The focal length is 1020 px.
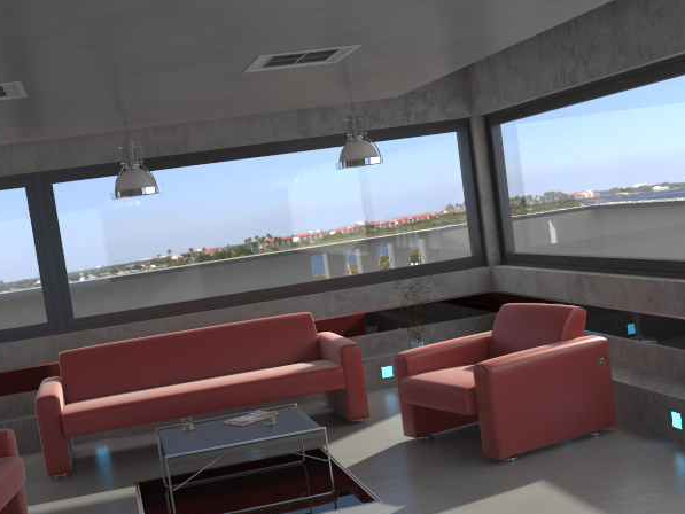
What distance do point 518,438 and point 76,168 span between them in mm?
4946

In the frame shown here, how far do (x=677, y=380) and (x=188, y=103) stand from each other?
3876mm

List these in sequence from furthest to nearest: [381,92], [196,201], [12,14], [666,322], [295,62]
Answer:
[196,201] → [381,92] → [666,322] → [295,62] → [12,14]

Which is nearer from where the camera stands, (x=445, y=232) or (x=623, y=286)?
(x=623, y=286)

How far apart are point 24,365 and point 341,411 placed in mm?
2993

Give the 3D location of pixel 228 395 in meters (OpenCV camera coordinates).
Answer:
(-0.89, 1.09, 7.93)

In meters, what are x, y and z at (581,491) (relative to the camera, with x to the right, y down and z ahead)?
(1.36, 1.34, 5.79)

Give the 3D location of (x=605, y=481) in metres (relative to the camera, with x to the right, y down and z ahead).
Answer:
(1.53, 1.31, 5.93)

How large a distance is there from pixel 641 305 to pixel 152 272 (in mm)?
4515

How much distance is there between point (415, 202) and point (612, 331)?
111 inches

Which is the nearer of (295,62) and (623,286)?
(295,62)

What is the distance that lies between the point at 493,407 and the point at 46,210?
4.82m

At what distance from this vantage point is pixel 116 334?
9.38m

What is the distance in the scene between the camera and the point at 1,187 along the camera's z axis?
9201mm

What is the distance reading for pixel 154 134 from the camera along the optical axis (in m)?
9.42

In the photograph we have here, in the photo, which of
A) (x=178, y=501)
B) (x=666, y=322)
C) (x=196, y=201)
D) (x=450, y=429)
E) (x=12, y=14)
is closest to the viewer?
(x=12, y=14)

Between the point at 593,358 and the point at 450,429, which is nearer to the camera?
the point at 593,358

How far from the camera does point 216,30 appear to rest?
4.50 meters

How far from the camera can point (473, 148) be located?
10.3 meters

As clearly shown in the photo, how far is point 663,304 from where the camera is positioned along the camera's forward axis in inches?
284

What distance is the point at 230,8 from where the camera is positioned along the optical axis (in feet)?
13.4

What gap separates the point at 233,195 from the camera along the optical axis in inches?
384

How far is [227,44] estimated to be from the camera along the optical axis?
4909 mm
